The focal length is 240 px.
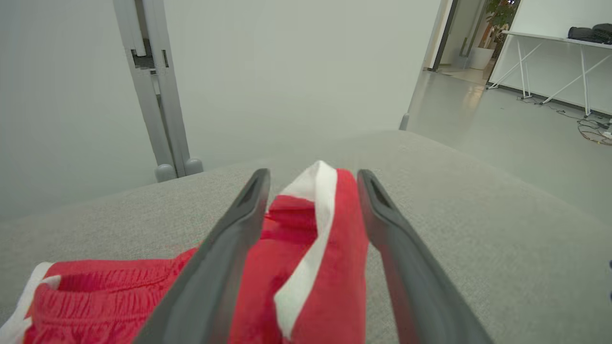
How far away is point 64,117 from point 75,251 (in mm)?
363

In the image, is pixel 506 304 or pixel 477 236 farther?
pixel 477 236

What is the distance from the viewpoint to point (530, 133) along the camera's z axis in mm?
1817

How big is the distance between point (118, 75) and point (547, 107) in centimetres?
371.5

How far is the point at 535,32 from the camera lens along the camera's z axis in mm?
2558

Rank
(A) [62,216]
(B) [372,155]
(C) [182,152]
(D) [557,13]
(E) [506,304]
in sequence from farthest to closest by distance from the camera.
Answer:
(D) [557,13]
(C) [182,152]
(B) [372,155]
(A) [62,216]
(E) [506,304]

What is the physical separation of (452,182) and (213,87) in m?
0.536

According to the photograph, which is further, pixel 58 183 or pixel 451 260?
pixel 58 183

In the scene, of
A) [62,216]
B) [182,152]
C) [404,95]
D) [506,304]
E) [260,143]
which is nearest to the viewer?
[506,304]

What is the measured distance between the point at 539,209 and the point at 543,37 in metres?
3.493

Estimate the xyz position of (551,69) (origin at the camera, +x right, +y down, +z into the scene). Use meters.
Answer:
(2.876, -1.125, 2.578)

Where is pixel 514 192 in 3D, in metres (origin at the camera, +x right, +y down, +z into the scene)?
(0.346, 0.046, 0.377)

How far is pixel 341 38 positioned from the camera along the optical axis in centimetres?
69.8

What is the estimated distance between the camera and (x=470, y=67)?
3.640 metres

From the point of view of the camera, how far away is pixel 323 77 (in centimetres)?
72.8

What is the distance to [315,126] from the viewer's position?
31.64 inches

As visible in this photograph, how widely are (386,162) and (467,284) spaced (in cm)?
22.5

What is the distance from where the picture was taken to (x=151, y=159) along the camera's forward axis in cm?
55.0

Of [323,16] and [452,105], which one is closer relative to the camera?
[323,16]

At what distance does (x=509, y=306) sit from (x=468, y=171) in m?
0.269

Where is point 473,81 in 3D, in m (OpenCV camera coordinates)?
(2.423, -1.205, 3.320)

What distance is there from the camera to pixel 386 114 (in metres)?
1.008

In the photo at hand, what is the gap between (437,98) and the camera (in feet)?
8.111
